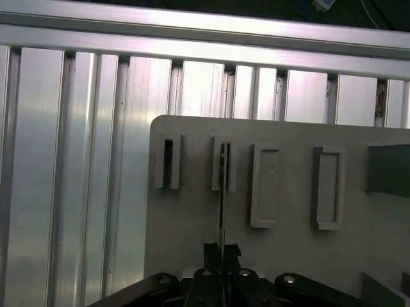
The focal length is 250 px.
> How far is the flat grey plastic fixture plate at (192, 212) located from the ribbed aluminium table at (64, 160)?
Approx. 10.3cm
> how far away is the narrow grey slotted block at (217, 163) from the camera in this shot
Approx. 17.0cm
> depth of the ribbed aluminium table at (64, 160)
Approx. 18.7cm
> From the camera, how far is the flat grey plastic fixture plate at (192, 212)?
Approx. 18.1cm
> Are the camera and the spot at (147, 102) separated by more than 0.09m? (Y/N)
Y
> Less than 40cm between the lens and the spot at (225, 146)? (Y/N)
Y
